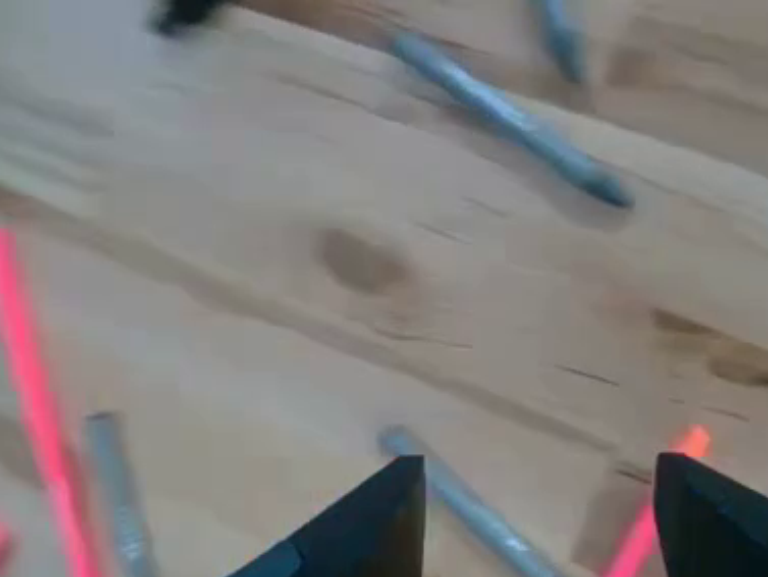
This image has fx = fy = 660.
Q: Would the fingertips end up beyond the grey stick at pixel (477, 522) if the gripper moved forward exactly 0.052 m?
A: no
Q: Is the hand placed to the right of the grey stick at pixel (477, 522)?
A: yes
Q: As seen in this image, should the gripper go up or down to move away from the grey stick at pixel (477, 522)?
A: up
